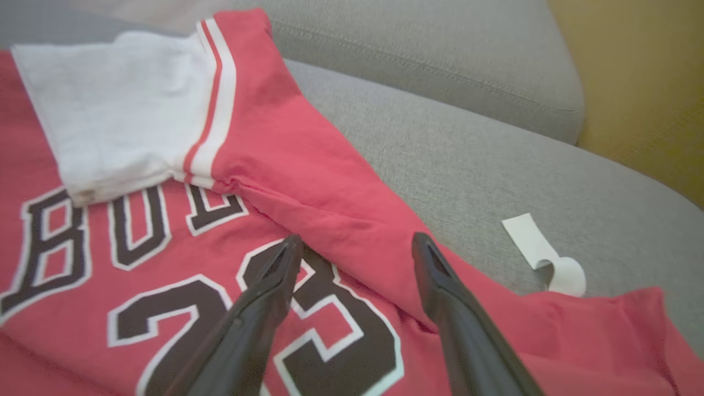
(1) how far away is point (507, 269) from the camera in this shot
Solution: approx. 6.0 in
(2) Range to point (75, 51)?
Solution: approx. 5.5 in
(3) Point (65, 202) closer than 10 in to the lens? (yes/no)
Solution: yes
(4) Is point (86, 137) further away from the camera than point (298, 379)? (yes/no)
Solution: yes
